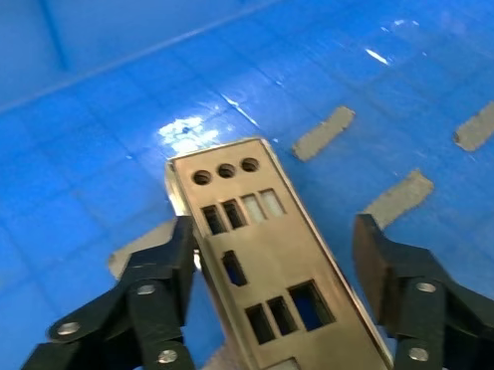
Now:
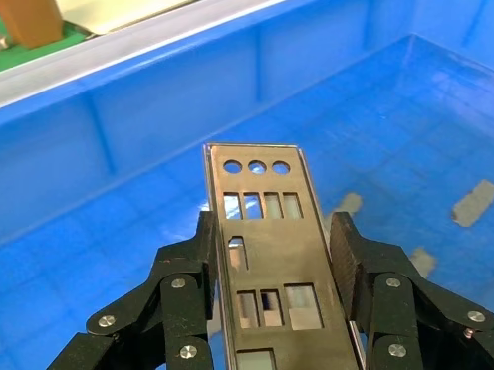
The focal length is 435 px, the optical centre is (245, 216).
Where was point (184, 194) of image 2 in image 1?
[149, 99]
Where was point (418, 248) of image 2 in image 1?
[413, 170]
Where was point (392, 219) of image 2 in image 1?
[387, 138]
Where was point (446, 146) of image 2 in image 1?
[452, 64]
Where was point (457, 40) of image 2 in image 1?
out of view
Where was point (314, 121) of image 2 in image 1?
[304, 29]
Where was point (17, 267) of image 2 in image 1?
out of view
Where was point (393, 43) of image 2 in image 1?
out of view
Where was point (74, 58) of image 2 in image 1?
out of view
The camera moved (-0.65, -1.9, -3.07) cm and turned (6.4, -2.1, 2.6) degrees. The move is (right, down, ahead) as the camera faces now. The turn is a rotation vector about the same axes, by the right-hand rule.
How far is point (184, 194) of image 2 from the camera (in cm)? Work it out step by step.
Same point in image 1: (149, 99)
Lens distortion: small
Corrected for the turn = (149, 99) rotated by (-6.4, 2.1, -2.6) degrees = (164, 154)
Disparity in y = 154 - 194 = -40 px
Pixels from centre = 154 - 216 = -62 px
Depth = (focal length * move down - pixels from centre * move ahead) / disparity = (435 * (-1.9) - (-62) * (-3.07)) / (-40) = (-826.5 - 190.34) / (-40) = -1016.84 / (-40) = 25.4 cm
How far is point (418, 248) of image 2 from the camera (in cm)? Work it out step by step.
Same point in image 1: (413, 170)
Lens distortion: small
Corrected for the turn = (413, 170) rotated by (-6.4, 2.1, -2.6) degrees = (429, 210)
Disparity in y = 210 - 248 = -38 px
Pixels from centre = 210 - 216 = -6 px
Depth = (focal length * move down - pixels from centre * move ahead) / disparity = (435 * (-1.9) - (-6) * (-3.07)) / (-38) = (-826.5 - 18.42) / (-38) = -844.92 / (-38) = 22.2 cm
